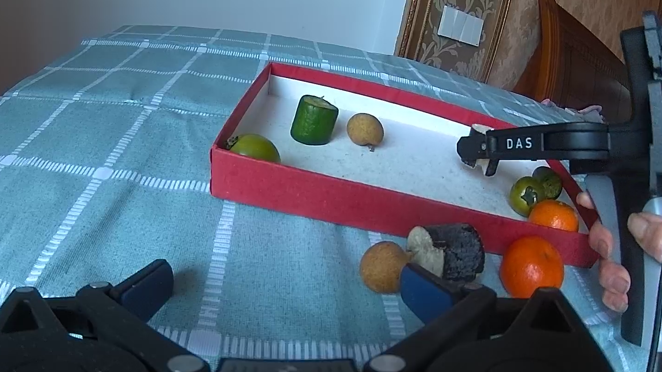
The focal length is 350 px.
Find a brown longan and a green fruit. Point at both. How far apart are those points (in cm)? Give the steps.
Brown longan: pixel (364, 128), depth: about 26.9 cm
Green fruit: pixel (256, 147), depth: about 19.7 cm
Difference across the image: about 8.3 cm
Depth difference = 26.9 - 19.7 = 7.2 cm
Distance = sqrt(difference across the image^2 + depth difference^2) = sqrt(8.3^2 + 7.2^2) = 11.0 cm
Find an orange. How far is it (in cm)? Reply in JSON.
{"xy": [531, 266], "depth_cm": 15.7}
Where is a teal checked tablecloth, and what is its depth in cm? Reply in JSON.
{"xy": [80, 147], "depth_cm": 22.7}
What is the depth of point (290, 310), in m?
0.15
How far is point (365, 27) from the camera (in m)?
0.86
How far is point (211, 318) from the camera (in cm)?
14.0
